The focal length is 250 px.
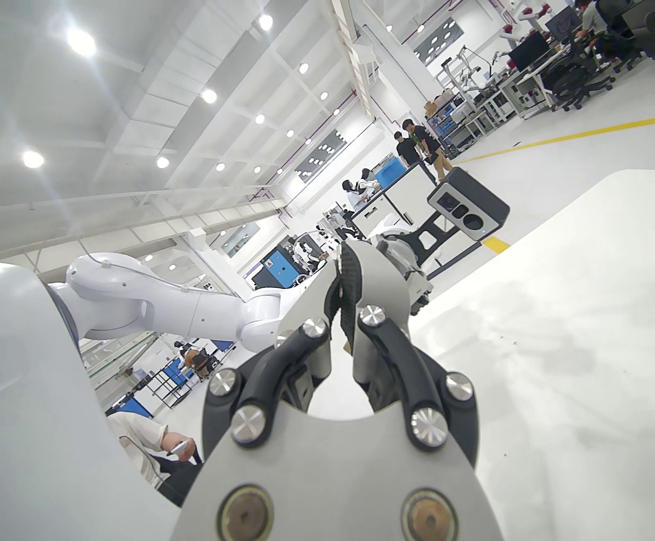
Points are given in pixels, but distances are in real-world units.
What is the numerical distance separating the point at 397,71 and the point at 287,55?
90.73 inches

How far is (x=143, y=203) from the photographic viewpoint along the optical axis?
416.8cm

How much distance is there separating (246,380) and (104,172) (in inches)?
179.27

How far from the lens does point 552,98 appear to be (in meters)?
3.253

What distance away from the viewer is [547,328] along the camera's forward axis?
0.290 m

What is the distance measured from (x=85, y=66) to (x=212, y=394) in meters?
3.775

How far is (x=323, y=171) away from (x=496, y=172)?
369.9cm

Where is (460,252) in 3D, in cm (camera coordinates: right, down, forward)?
(110.1, -0.9, 198.1)

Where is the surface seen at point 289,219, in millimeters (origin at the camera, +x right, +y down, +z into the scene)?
(-881, -854, 5946)

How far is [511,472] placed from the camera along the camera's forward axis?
0.651 feet

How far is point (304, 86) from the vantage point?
4859 millimetres

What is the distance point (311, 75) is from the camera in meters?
4.797

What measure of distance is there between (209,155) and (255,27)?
220.4cm

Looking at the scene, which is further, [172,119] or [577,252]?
[172,119]

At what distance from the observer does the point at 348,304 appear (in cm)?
10.9

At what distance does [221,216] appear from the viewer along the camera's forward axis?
18.755 feet

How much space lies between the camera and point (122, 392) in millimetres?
4178

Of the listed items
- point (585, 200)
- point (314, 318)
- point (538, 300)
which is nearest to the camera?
point (314, 318)

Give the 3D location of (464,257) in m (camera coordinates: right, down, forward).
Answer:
(1.171, 0.030, 2.051)

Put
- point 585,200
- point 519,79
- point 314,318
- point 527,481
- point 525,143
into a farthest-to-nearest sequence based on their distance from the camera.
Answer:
point 519,79, point 525,143, point 585,200, point 527,481, point 314,318

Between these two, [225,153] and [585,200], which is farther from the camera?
[225,153]

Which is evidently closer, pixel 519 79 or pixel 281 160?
pixel 519 79

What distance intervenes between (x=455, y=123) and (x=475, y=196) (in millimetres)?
6430
